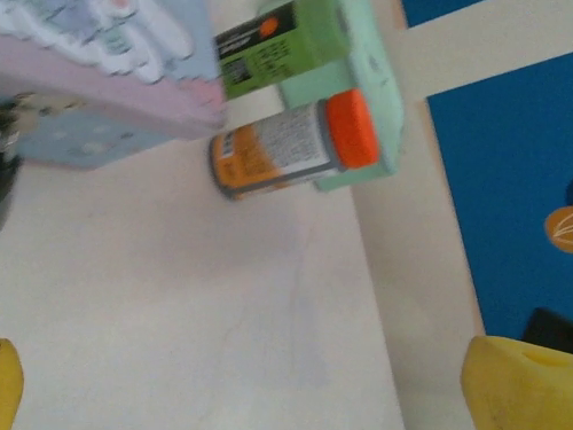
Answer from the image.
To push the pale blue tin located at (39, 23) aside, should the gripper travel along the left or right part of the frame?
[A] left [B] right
A

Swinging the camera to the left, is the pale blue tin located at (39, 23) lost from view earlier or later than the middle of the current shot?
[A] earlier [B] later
B

